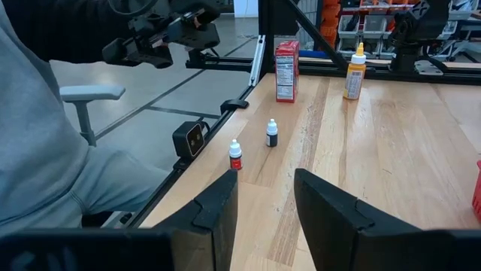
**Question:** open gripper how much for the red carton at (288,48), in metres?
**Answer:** About 0.047 metres

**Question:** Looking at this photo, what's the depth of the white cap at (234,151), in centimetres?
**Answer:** About 35.7 centimetres

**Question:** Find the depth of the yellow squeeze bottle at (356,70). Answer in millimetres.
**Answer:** About 513 millimetres

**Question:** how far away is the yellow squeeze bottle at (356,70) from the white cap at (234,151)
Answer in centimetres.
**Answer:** About 34.0 centimetres

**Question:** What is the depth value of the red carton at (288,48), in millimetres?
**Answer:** About 499 millimetres

